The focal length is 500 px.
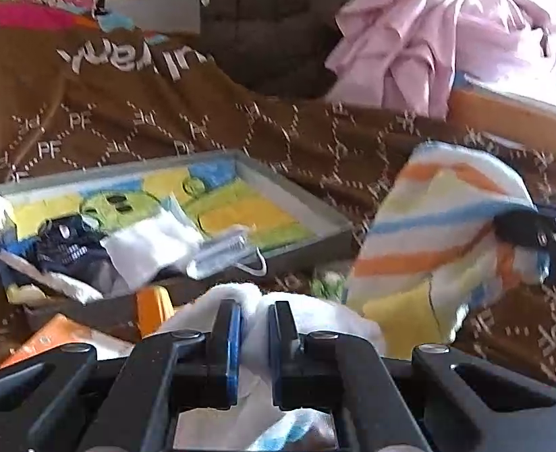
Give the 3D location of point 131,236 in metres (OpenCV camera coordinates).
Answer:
(-0.132, 0.010, 0.446)

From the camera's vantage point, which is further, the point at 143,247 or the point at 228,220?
the point at 228,220

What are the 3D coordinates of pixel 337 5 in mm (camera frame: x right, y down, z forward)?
(110, -396, 845)

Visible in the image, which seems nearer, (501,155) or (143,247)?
(143,247)

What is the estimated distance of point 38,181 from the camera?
570 mm

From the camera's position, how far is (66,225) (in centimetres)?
42.4

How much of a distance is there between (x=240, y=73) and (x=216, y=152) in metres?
0.34

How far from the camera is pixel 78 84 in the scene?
0.70 metres

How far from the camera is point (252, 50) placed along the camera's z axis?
3.127ft

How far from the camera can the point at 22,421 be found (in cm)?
6.5

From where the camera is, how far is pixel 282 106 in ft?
2.52

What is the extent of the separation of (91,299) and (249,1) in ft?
2.59

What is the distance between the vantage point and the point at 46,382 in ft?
0.26

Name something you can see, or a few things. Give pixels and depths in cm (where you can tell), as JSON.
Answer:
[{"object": "towel", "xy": [432, 247], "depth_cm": 24.3}, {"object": "white cloth", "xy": [310, 322]}, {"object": "dark sock", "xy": [67, 251], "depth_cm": 39.6}, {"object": "shallow grey box", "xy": [310, 210], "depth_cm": 61.3}, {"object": "face mask", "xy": [226, 254], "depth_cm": 46.1}]

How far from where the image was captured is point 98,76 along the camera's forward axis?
73.0cm

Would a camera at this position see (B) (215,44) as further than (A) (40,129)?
Yes

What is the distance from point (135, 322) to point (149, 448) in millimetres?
336

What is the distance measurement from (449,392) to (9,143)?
2.178 feet
